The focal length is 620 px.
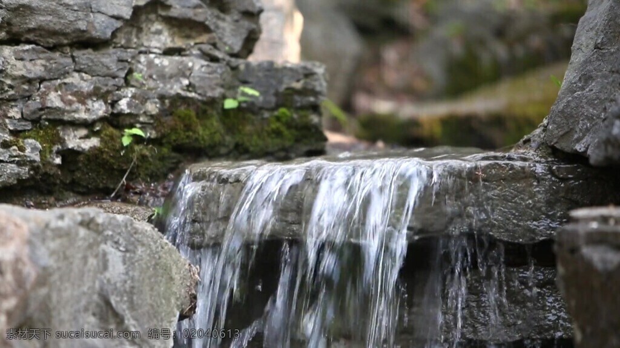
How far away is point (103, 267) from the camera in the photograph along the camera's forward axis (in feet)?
8.50

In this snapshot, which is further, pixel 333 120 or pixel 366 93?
pixel 366 93

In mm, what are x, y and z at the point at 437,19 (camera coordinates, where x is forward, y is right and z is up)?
(14445, 2972, 3600)

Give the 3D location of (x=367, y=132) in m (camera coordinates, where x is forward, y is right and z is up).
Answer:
(9.52, 0.88, 0.63)

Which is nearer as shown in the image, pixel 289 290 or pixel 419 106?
pixel 289 290

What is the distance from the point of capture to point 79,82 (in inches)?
167

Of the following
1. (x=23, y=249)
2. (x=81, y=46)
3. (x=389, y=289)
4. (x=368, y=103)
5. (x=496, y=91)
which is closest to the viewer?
(x=23, y=249)

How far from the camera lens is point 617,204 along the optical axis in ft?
11.1

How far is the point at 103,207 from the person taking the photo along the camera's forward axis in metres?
4.16

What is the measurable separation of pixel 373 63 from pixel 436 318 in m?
11.0

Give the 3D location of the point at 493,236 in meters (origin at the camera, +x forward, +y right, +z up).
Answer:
(3.39, 1.01, -0.34)

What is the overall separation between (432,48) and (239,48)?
838 cm

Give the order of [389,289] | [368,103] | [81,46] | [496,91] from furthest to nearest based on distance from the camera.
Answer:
[368,103] → [496,91] → [81,46] → [389,289]

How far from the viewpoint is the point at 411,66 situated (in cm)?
1349

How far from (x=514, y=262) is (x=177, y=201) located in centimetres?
222

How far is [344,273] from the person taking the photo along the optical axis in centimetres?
345

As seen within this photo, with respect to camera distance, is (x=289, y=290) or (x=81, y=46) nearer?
(x=289, y=290)

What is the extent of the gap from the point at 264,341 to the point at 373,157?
165cm

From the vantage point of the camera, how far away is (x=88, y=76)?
4.30 meters

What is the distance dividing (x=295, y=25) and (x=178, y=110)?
149 inches

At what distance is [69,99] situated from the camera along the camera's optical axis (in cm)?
421

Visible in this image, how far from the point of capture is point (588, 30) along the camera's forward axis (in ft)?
12.4

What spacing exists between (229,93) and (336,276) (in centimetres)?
216
